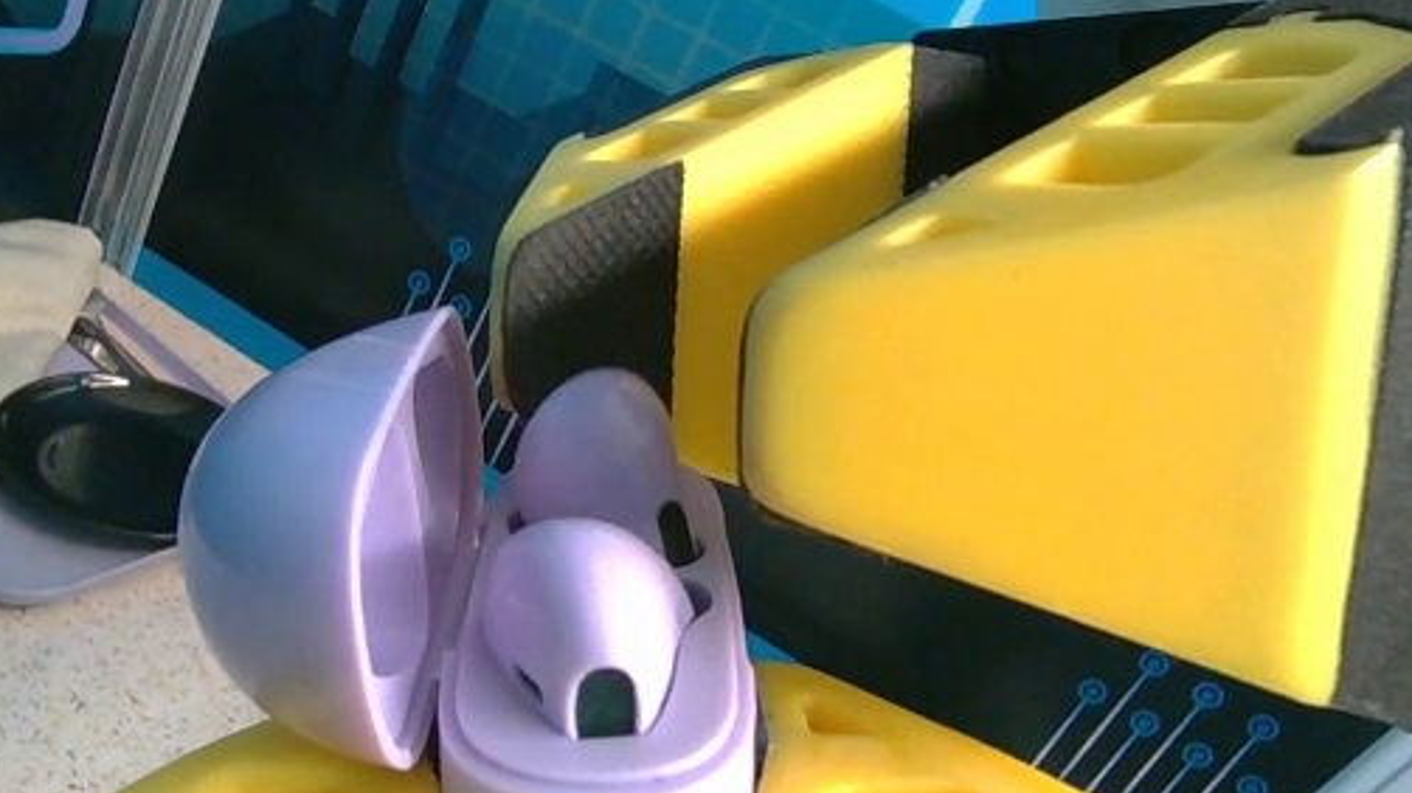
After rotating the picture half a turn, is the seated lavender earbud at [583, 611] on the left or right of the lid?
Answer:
left
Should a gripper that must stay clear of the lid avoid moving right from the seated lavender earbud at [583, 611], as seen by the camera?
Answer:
no
